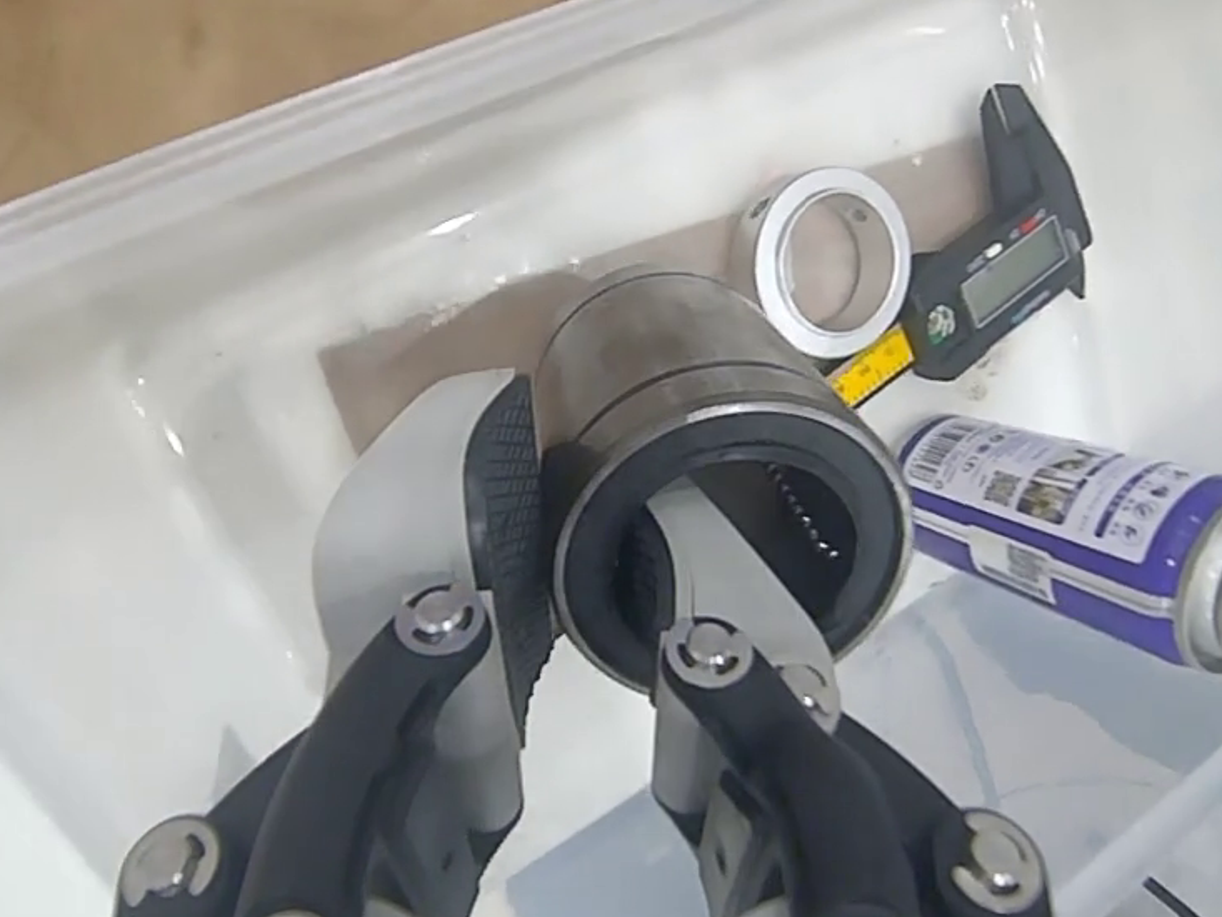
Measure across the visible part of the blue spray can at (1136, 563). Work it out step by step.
Actual size ~ 4.1 cm
Edges: (1119, 641), (1160, 462)
Size in the image = sqrt((1160 - 1119)**2 + (641 - 462)**2) = 184 px
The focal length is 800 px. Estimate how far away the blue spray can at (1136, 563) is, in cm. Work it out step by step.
Distance = focal length * actual size / size in the image = 800 * 4.1 / 184 = 17.8 cm
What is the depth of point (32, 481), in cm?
17.0
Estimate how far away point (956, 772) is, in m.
0.204
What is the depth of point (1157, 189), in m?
0.267
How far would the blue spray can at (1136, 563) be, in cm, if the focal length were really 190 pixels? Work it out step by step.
Distance = focal length * actual size / size in the image = 190 * 4.1 / 184 = 4.2 cm
